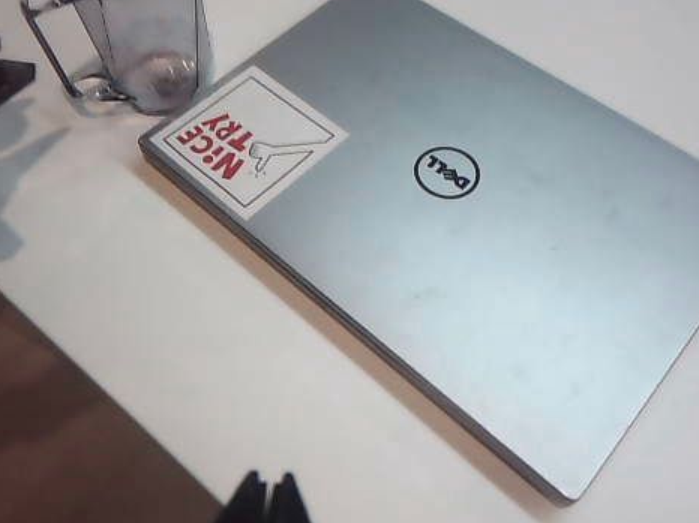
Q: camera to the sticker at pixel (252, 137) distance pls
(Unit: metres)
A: Around 0.433 metres
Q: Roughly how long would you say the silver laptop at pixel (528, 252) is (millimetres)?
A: Around 319 millimetres
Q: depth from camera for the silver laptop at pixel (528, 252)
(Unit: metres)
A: Around 0.388 metres
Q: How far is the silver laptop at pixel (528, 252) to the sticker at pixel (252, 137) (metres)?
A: Around 0.183 metres
